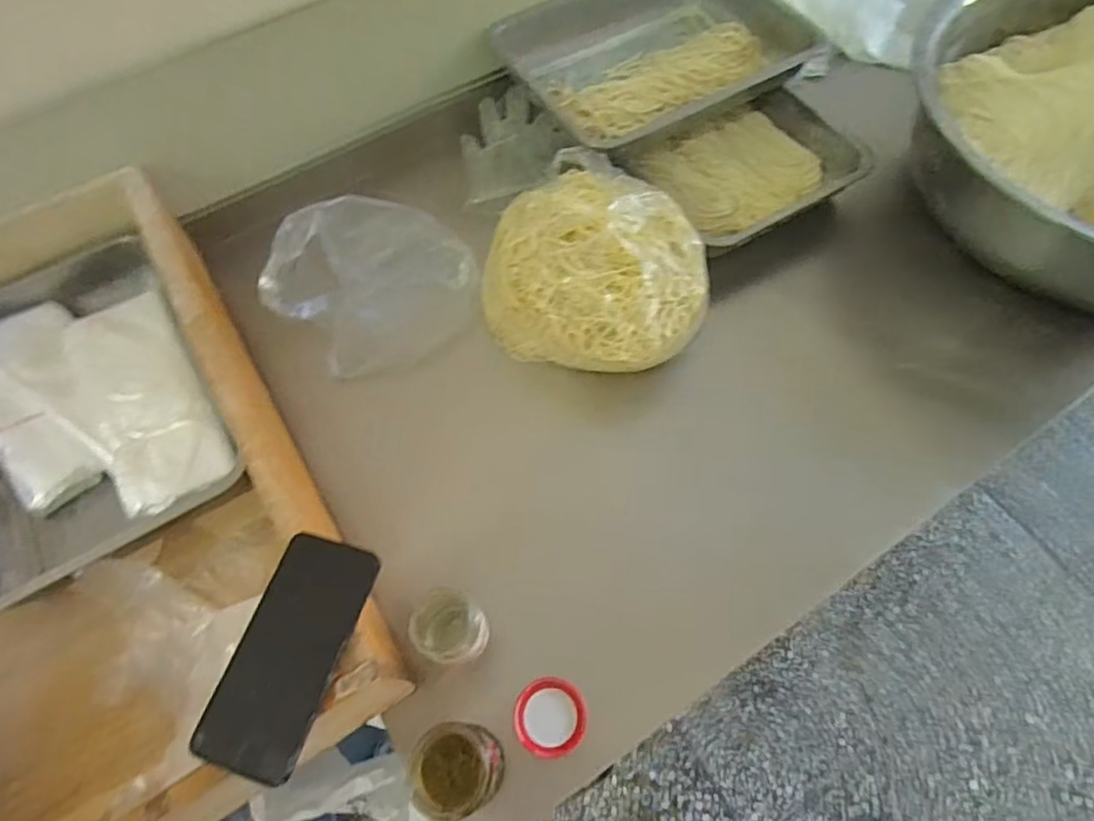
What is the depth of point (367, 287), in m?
0.679
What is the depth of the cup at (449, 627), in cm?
56.2
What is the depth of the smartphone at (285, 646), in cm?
46.2
